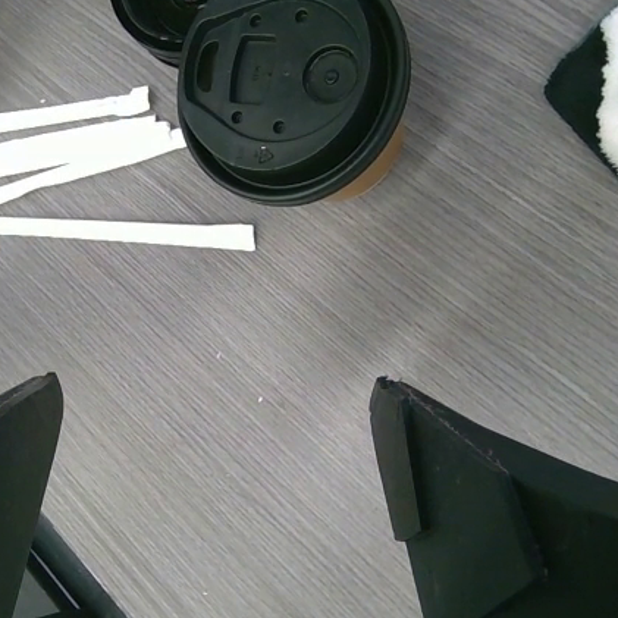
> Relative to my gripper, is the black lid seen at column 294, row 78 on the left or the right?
Right
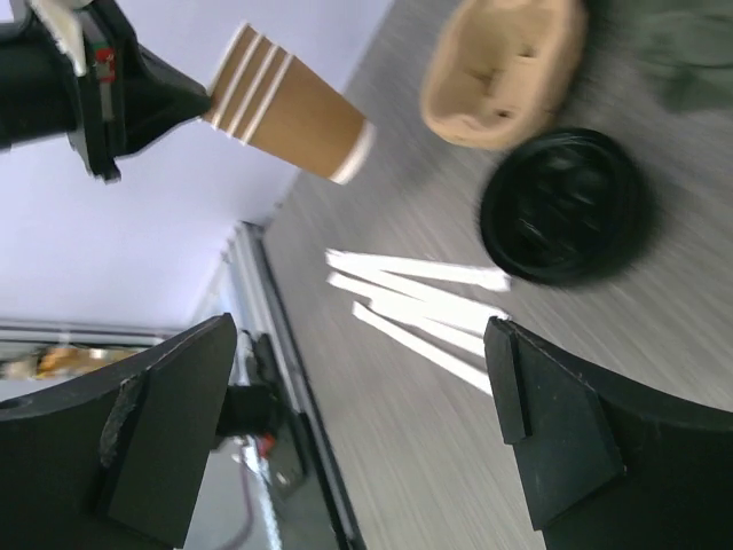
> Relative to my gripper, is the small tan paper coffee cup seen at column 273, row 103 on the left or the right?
Left
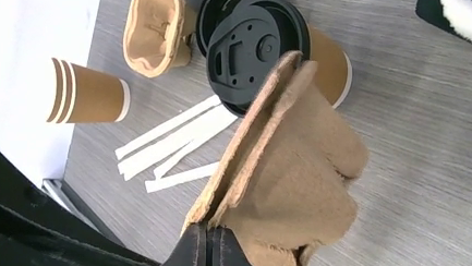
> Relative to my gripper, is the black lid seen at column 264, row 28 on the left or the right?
Right
